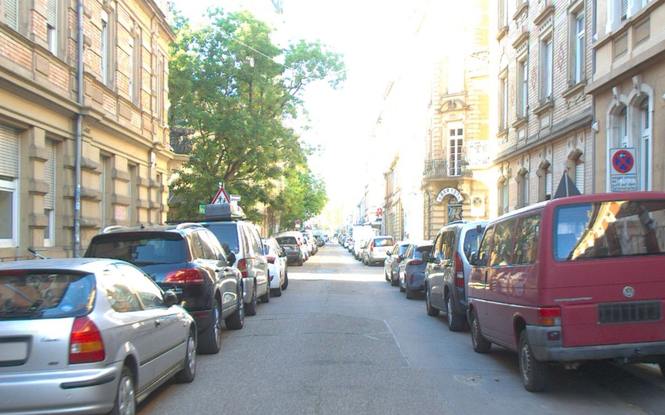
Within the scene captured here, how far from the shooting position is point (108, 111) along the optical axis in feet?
69.7

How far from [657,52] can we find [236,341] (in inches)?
339

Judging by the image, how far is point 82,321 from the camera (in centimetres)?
579

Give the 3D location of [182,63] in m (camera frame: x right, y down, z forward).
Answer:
(-6.87, -6.30, 37.38)

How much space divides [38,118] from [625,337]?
510 inches

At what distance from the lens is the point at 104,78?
872 inches

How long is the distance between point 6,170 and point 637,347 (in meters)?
12.5

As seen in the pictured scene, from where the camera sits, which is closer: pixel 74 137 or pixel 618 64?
pixel 618 64

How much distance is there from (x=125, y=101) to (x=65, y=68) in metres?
4.50

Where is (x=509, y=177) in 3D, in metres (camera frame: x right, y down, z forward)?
(5.99, -0.96, 26.88)

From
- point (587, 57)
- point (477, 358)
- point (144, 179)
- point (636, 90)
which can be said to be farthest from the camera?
point (144, 179)

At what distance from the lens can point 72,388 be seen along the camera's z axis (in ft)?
18.0

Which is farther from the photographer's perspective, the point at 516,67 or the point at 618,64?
the point at 516,67

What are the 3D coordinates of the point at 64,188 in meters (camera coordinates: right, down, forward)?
(-6.12, -0.42, 18.54)

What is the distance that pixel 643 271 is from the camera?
7.71m

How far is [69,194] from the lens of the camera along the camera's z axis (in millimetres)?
18563

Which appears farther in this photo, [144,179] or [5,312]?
[144,179]

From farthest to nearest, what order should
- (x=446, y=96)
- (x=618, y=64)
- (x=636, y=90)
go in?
(x=446, y=96) → (x=618, y=64) → (x=636, y=90)

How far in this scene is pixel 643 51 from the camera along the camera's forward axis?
48.3ft

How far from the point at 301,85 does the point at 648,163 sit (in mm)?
29208

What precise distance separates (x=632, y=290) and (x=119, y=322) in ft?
15.7

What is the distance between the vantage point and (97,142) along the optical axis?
20.4m

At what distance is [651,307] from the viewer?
7.66 meters
